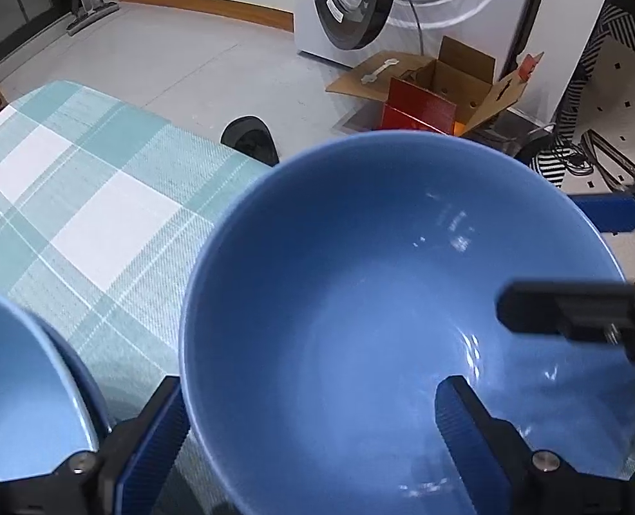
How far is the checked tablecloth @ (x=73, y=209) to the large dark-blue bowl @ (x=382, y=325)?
It's about 23.7 centimeters.
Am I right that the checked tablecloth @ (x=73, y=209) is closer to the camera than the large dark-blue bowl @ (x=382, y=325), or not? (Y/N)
N
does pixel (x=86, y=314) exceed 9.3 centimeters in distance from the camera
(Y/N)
Y
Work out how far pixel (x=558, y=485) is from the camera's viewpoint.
Its depth is about 6.0 centimeters.
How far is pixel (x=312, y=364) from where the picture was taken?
It's 15.7 centimeters away.
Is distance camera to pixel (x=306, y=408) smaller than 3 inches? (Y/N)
N
